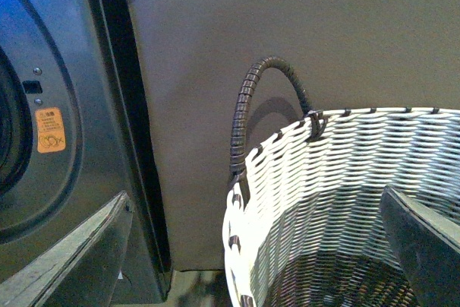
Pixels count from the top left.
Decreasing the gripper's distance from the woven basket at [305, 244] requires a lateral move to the right.
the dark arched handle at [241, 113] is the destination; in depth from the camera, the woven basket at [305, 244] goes closer
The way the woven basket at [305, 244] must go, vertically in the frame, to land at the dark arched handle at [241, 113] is up.
